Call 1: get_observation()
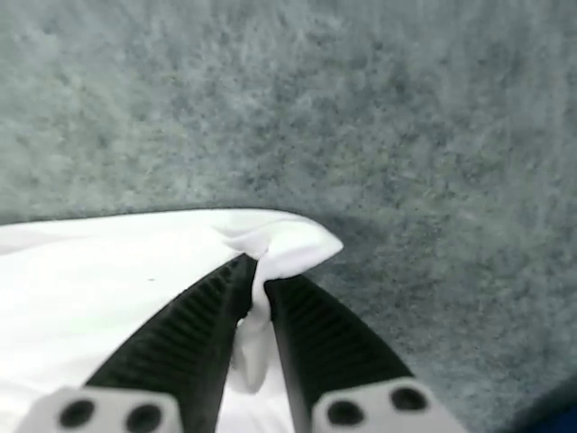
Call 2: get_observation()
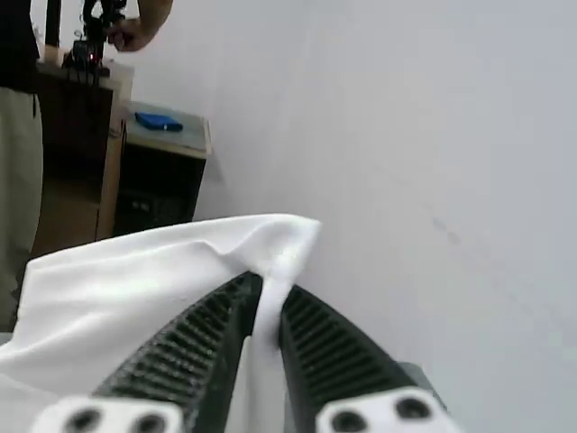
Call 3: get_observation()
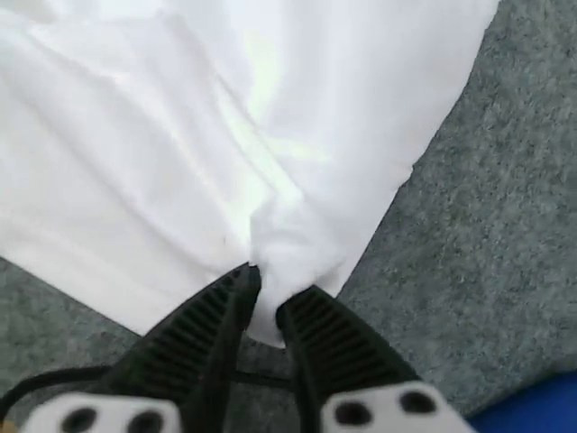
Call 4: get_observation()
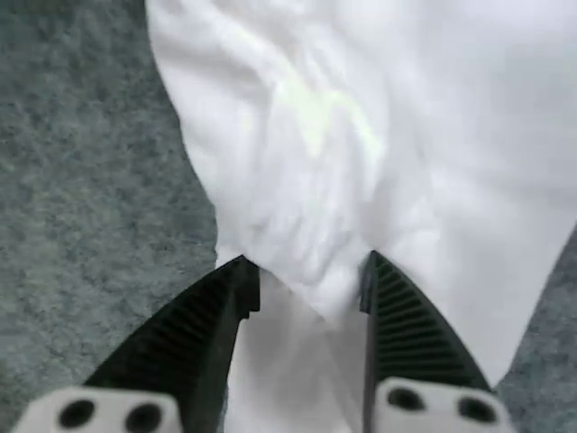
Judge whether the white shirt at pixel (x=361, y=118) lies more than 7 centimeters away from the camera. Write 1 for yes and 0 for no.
1
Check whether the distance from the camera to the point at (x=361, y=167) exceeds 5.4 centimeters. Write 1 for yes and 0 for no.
1
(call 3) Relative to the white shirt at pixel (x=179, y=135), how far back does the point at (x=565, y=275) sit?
Approx. 8.3 centimeters.
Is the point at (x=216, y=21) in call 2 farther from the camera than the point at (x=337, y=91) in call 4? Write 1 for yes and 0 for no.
1
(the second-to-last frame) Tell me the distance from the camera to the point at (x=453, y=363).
Approx. 19.7 centimeters.
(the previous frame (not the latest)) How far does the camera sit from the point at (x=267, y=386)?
Approx. 16.7 centimeters.
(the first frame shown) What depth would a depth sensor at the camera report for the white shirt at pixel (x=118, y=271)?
Approx. 11.7 centimeters.
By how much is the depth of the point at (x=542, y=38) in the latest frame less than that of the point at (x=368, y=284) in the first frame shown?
2.8 centimeters.
